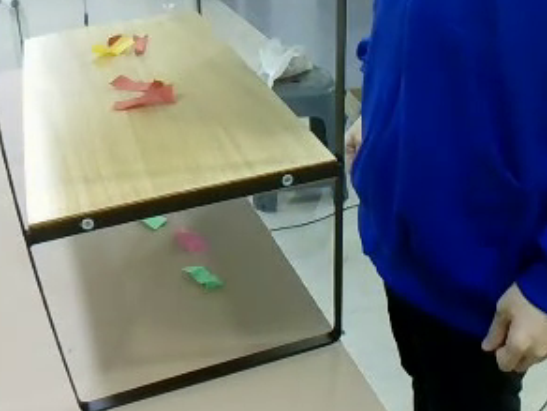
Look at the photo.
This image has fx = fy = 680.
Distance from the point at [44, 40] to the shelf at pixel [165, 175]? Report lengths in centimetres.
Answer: ~36.5cm
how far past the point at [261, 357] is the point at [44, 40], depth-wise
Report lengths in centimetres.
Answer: ~19.2cm
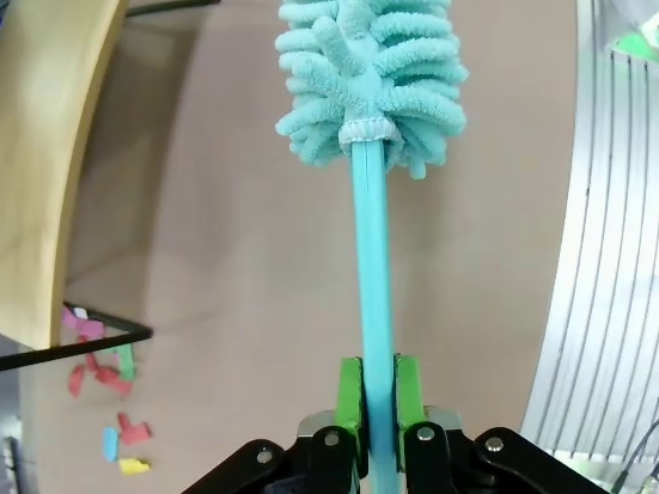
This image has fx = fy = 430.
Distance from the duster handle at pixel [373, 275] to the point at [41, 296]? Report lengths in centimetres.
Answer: ~29.6cm
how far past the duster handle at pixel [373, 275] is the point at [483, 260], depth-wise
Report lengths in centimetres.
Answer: ~25.6cm
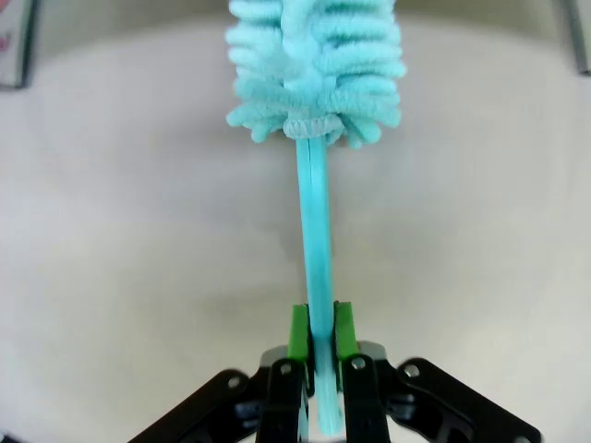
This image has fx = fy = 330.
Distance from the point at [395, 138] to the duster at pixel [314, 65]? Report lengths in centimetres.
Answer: ~6.9cm
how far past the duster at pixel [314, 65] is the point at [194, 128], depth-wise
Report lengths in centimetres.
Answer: ~4.7cm
